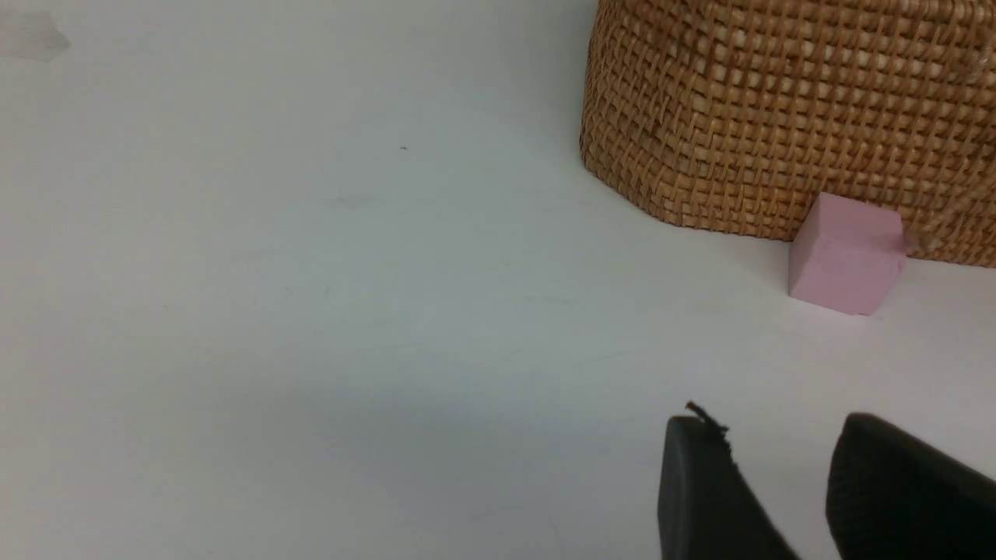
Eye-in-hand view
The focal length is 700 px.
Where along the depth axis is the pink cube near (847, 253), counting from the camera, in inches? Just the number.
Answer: 11.1
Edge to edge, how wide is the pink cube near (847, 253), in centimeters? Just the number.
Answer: 4.5
